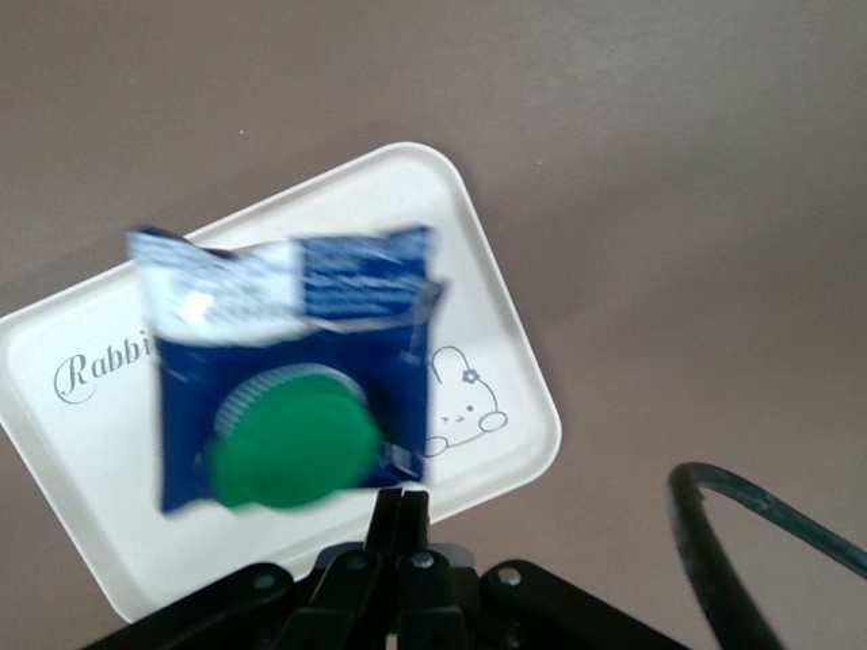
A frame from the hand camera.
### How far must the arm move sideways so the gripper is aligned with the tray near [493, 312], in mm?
right by 47 mm

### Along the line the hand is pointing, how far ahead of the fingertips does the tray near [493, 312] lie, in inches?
approx. 6.3 in

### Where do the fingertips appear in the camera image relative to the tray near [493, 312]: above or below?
below

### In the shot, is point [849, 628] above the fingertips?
no

